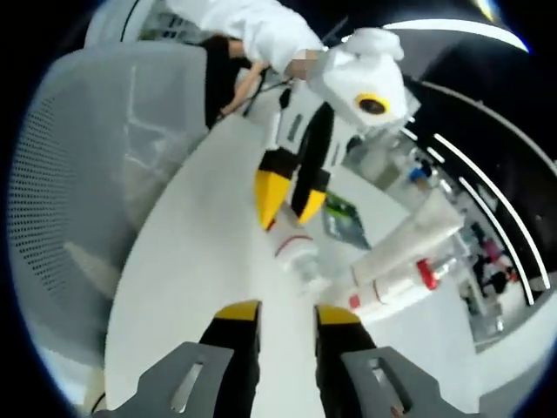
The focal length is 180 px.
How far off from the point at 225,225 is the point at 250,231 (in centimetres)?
3.3

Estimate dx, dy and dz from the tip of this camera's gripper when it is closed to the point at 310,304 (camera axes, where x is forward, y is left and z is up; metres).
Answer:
(0.079, -0.013, -0.050)

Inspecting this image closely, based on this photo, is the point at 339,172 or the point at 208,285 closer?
the point at 208,285

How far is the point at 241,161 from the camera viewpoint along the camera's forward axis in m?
0.334

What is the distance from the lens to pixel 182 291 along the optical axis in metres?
0.142

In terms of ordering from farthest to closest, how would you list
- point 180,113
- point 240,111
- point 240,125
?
point 240,111 → point 240,125 → point 180,113

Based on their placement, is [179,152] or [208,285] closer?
[208,285]

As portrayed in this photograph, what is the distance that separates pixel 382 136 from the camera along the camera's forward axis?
3.149 metres

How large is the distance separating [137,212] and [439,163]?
470.5 cm

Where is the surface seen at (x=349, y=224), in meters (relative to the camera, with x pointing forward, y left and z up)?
(0.381, -0.127, -0.014)

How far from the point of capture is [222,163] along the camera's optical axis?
0.982 feet

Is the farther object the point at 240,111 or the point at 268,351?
the point at 240,111

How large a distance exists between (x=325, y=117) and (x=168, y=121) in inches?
8.78

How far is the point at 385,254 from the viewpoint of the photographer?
0.201 m

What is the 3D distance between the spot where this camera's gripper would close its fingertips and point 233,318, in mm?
61

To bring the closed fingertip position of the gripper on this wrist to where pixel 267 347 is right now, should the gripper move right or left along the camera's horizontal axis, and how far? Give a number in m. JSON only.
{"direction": "left", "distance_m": 0.033}

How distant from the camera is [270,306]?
0.180 metres

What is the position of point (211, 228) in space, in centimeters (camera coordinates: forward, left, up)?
(20.7, 9.3, -1.3)

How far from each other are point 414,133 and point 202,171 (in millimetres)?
4714

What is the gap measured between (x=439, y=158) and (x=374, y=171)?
6.051ft

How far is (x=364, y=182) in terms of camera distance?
69.0cm

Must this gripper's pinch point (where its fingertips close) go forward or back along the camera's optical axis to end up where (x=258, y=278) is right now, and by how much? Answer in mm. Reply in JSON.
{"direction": "forward", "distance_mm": 69}

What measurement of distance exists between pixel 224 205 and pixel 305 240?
144 mm

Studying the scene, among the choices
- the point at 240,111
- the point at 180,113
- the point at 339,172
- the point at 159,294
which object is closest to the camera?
the point at 159,294

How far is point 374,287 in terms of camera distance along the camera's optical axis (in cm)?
16.4

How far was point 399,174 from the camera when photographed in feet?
8.569

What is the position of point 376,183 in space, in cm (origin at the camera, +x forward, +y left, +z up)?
(308.7, -158.1, 62.7)
